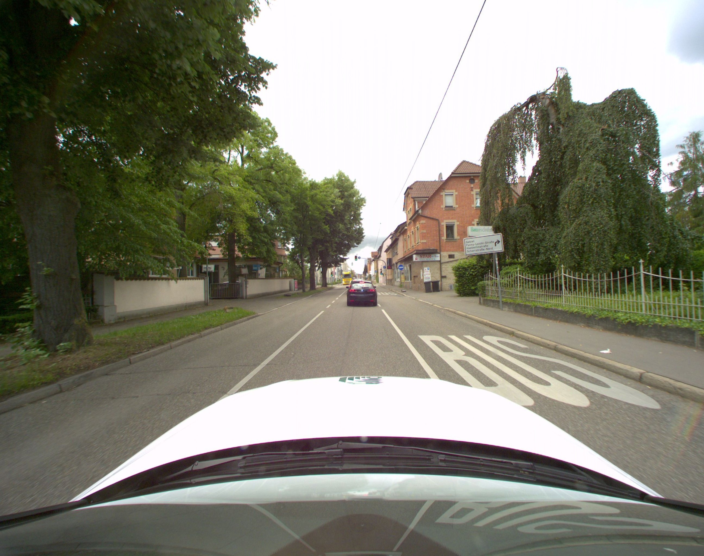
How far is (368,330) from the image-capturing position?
300 inches

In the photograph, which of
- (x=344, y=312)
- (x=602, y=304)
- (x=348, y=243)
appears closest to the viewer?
(x=602, y=304)

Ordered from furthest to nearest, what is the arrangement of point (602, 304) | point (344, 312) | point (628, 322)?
point (344, 312), point (602, 304), point (628, 322)

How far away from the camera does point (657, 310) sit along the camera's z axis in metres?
5.64

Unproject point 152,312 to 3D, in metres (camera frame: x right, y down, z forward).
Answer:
(-9.66, 1.67, 12.47)

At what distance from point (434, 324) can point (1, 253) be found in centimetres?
1324

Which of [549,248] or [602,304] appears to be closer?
[602,304]

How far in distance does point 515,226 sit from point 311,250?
77.8 feet

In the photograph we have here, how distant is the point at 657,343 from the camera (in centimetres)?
517

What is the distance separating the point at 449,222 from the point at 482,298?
1397 centimetres

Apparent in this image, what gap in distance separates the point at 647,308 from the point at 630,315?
403 mm

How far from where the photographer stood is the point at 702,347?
4696 millimetres

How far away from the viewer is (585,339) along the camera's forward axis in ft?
19.1

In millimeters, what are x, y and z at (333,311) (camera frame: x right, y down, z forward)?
(-1130, 1645, 12438)

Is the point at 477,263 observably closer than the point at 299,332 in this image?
No

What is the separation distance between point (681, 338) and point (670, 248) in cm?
840

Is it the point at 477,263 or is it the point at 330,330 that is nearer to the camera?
the point at 330,330

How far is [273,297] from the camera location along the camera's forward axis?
80.0 feet

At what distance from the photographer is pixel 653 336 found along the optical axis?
548cm

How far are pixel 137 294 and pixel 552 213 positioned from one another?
20.0 m

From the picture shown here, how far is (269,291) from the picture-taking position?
28698mm

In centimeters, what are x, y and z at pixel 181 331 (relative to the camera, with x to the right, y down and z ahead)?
(-497, 153, 744)

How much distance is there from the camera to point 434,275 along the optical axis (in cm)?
2520
